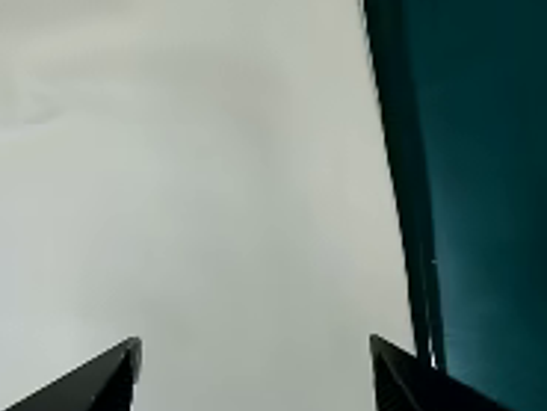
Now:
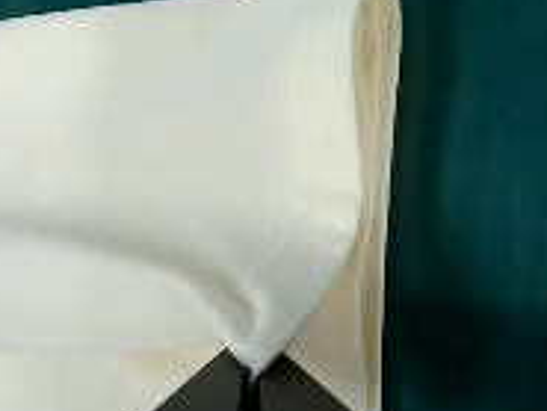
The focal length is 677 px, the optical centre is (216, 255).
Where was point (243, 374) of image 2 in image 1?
on the gripper
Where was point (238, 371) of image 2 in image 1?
on the gripper
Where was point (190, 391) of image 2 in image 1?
on the gripper
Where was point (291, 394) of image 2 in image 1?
on the gripper
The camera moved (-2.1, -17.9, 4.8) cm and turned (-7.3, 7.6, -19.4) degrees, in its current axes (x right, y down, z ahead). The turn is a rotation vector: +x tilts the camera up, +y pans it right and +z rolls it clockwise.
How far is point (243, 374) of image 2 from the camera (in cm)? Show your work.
In image 1: it moves with the camera, so can't triangulate
Estimated depth ≈ 14.3 cm
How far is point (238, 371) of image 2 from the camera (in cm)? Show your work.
In image 1: it moves with the camera, so can't triangulate
Estimated depth ≈ 14.4 cm
